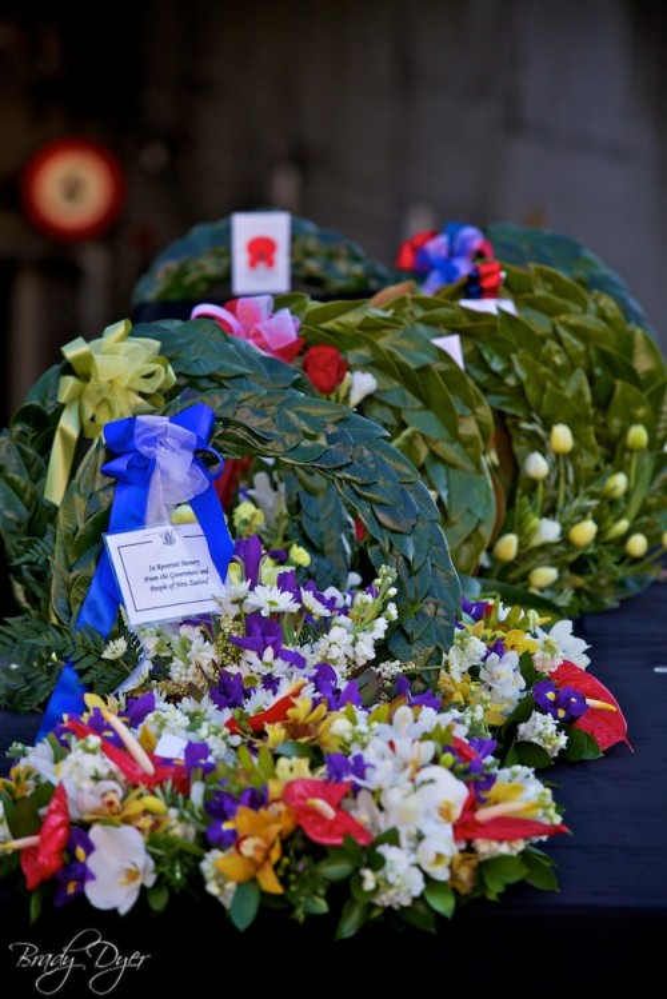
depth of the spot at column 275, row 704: 1845 mm
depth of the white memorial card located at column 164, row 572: 1968 mm
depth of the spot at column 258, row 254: 3289 mm
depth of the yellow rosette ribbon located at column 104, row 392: 2197 mm
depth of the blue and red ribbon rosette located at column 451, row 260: 3183 mm
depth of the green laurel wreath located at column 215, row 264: 3349 mm
